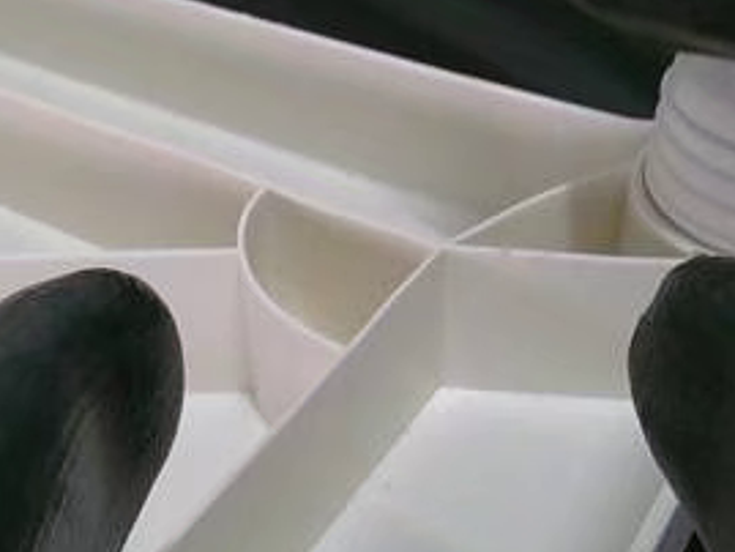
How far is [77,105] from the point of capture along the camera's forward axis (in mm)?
252

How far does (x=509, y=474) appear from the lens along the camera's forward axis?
16.5 cm

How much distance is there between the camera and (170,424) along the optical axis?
0.320ft

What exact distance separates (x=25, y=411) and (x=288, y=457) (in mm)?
81

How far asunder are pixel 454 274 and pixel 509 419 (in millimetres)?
24

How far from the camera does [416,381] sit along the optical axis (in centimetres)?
17.2

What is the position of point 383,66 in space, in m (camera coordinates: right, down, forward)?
(0.003, -0.040, 0.209)

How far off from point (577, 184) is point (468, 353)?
0.037 metres

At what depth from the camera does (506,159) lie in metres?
0.204

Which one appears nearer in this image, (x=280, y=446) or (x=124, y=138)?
(x=280, y=446)

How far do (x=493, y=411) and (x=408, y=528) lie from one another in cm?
2.6

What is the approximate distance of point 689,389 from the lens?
91mm

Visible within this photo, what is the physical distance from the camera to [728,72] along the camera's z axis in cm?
15.7

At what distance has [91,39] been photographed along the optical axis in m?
0.250

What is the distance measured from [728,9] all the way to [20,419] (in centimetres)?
10.4

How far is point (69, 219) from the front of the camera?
226mm

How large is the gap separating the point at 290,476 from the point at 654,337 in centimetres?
6.4

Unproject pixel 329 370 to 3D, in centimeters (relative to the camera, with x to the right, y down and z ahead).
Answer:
(-0.5, 1.3, 15.6)

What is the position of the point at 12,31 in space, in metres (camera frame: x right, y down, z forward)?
(-0.086, -0.059, 0.262)
